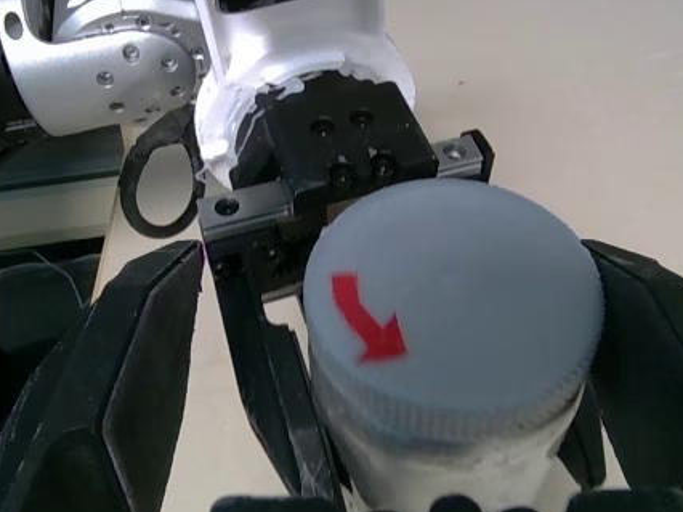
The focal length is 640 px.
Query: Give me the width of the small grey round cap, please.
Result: approx. 5.0cm
